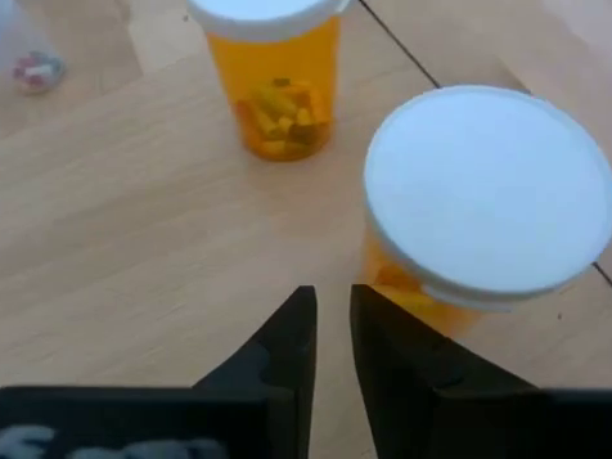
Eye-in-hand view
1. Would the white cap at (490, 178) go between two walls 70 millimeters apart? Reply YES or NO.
YES
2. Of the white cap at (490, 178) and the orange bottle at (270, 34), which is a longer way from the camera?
the orange bottle
